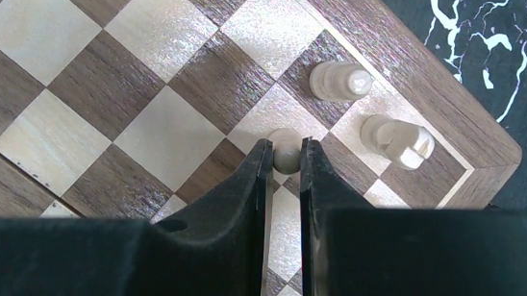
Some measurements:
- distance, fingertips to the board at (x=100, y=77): 8 centimetres
